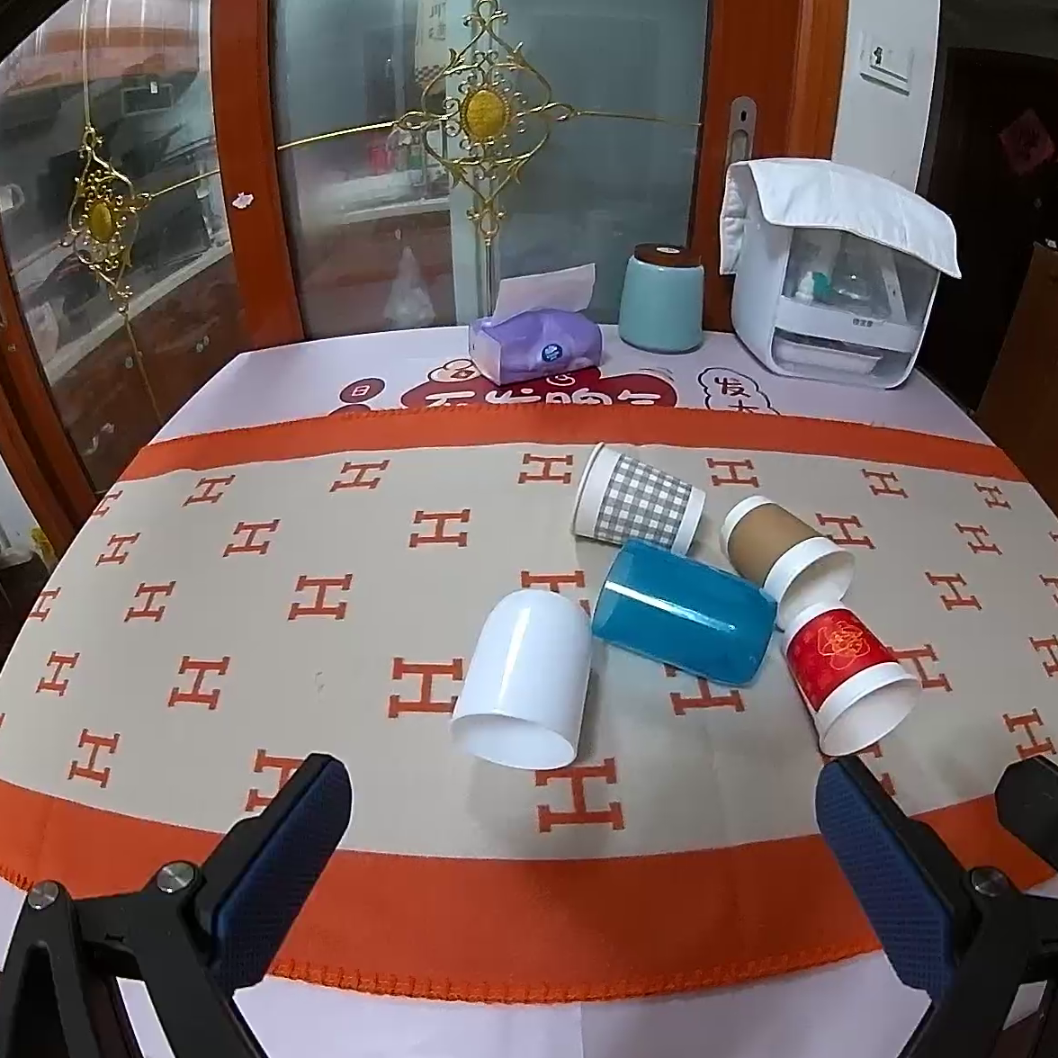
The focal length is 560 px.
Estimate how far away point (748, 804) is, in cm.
28.8
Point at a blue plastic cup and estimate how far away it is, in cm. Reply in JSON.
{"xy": [671, 608], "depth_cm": 31.5}
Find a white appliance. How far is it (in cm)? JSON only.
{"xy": [837, 259], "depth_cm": 54.0}
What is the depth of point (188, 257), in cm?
130.8
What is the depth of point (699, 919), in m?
0.245
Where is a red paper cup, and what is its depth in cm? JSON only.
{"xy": [856, 690], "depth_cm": 26.9}
